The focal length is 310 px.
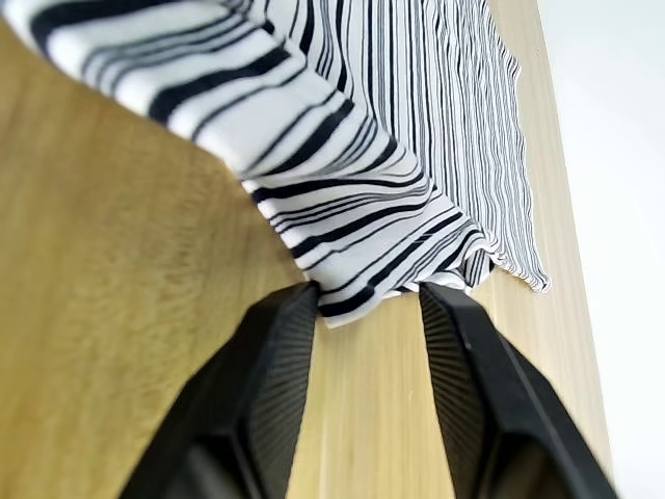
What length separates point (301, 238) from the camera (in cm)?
11.1

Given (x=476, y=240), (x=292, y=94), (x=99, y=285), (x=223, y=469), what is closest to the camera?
(x=223, y=469)

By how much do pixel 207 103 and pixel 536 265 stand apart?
357 mm

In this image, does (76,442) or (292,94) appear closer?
(76,442)

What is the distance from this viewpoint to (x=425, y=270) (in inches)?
6.39

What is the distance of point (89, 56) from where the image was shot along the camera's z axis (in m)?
0.078

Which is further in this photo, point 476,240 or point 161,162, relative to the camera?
point 476,240

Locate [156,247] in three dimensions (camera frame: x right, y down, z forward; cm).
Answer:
(-5.0, -0.5, 8.9)

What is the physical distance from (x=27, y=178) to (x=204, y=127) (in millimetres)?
44

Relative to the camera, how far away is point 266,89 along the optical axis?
0.348 ft

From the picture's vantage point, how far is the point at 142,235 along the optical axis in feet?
0.287

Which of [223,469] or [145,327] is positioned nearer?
[223,469]

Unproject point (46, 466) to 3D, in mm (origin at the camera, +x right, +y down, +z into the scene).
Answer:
(-65, 45, 69)

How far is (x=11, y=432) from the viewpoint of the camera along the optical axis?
2.58 inches

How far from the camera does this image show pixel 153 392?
86 millimetres

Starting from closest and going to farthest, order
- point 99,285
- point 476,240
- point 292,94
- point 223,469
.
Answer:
point 223,469 < point 99,285 < point 292,94 < point 476,240

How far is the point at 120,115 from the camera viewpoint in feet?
0.293

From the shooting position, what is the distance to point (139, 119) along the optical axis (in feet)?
0.302

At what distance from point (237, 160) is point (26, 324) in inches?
2.61

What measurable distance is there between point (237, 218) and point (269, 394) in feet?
0.198

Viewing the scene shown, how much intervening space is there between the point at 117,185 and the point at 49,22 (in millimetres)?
39

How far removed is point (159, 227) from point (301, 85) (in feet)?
0.232

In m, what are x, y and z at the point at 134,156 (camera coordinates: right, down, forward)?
(-0.057, -0.031, 0.090)
